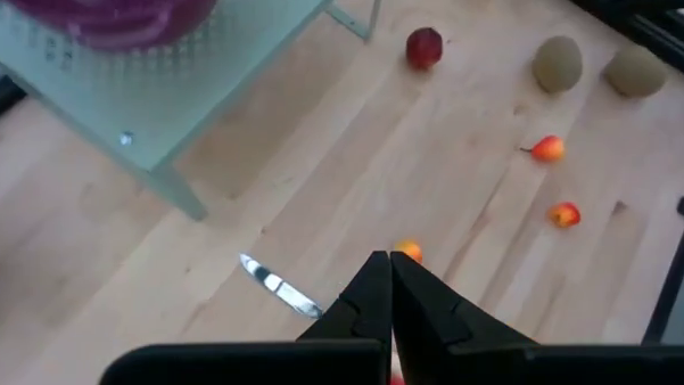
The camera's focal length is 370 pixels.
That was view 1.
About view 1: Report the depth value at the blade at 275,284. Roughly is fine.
~37 cm

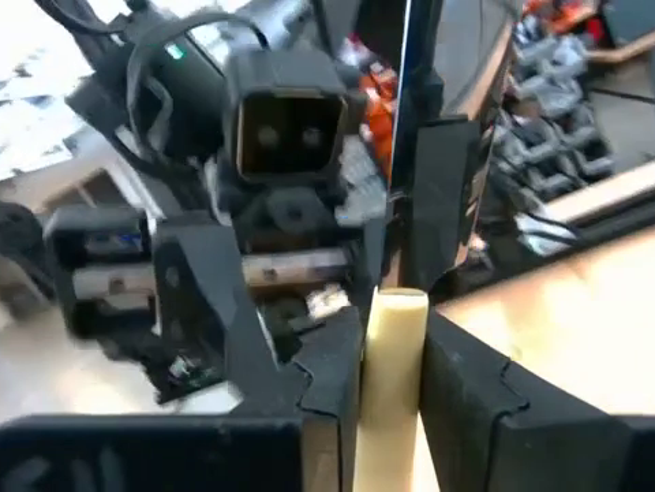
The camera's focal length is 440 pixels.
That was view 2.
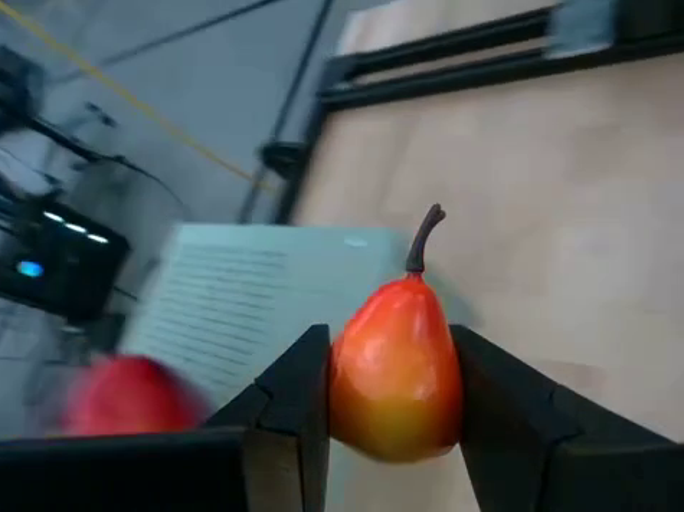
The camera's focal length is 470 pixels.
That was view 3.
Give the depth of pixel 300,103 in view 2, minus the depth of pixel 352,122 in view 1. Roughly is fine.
-27 cm

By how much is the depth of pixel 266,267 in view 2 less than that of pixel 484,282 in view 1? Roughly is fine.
21 cm

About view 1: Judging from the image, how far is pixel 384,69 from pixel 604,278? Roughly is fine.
~37 cm

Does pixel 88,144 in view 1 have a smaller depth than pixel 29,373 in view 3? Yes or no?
Yes

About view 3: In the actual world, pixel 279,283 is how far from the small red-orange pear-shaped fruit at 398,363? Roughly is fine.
~24 cm

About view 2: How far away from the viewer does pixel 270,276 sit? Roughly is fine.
~19 cm

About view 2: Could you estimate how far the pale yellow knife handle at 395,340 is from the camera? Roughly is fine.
~9 cm

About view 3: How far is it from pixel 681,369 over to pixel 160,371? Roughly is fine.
~32 cm

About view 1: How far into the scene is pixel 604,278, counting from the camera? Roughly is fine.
~42 cm

